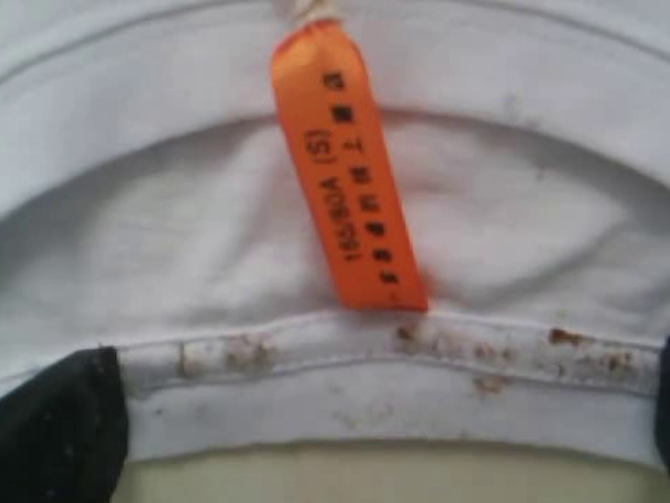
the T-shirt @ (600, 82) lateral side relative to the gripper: right
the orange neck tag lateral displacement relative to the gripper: 0.8 centimeters to the left
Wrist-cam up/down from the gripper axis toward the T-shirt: up
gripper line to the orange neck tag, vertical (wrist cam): 5.2 centimeters up
